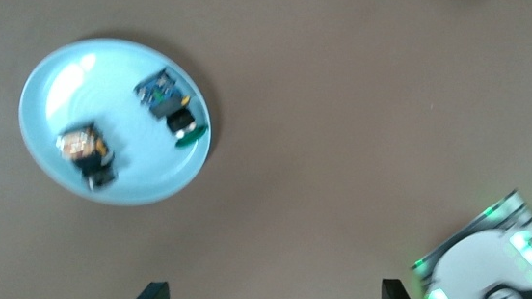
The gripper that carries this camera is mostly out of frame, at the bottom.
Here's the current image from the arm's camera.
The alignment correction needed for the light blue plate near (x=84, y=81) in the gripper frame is 21 cm left and 11 cm up.
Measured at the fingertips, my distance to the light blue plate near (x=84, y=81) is 32 cm.
